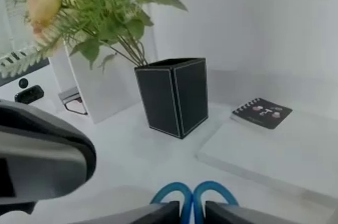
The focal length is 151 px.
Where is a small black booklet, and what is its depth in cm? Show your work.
Pixel: (261, 113)
Edges: (241, 105), (283, 120)
Size in pixels = √((283 − 241)² + (120 − 105)²) = 45 px
True size ≈ 8.1 cm
Depth = focal length × true size / size in pixels = 151 × 8.1 / 45 = 27.2 cm
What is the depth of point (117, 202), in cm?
16.0
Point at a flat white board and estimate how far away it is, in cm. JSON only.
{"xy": [310, 153], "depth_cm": 17.1}
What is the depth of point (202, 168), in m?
0.195
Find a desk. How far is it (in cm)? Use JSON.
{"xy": [119, 149], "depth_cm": 24.9}
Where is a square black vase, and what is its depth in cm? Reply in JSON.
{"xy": [172, 96], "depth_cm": 21.6}
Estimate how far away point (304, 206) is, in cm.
12.8
